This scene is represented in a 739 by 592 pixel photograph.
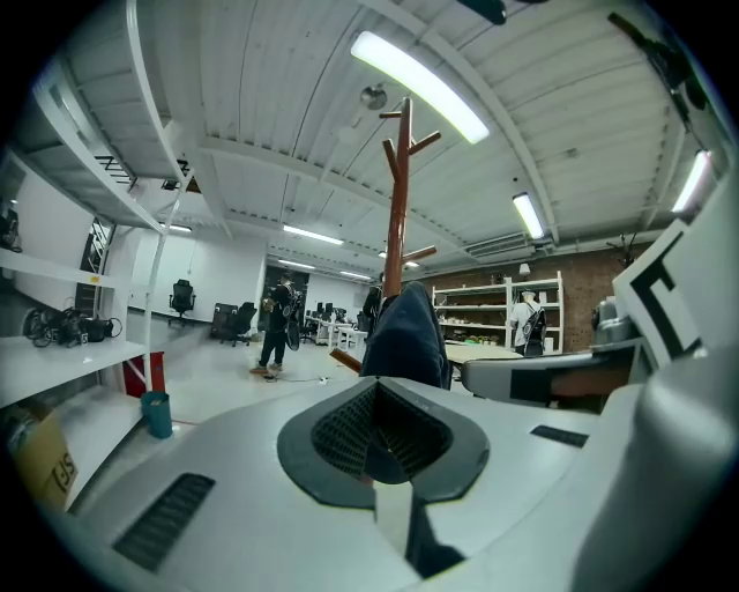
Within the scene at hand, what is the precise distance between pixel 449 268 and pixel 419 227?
1873 mm

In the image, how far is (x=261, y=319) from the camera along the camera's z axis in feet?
14.602

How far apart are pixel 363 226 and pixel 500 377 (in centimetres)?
359.4

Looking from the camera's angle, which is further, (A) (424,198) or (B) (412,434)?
(A) (424,198)

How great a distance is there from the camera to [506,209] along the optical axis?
7.163 ft

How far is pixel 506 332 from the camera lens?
273.8cm

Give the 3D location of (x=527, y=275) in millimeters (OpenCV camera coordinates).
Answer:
(3189, -395, 2872)

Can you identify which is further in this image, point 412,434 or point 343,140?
point 343,140

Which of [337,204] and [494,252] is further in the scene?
[494,252]

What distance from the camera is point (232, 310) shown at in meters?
3.679

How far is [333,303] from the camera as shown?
472.7cm

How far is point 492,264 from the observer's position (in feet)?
11.633

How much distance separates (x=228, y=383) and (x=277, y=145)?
9.803 feet

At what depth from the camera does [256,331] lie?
13.418 feet

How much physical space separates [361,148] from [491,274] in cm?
359.7

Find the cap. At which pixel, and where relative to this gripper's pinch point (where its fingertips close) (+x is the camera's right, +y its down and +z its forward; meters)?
(405, 337), offset (0.024, -0.014, 0.049)

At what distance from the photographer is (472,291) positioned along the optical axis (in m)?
3.548

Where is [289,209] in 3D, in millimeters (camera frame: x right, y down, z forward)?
(-1587, -1636, 2965)
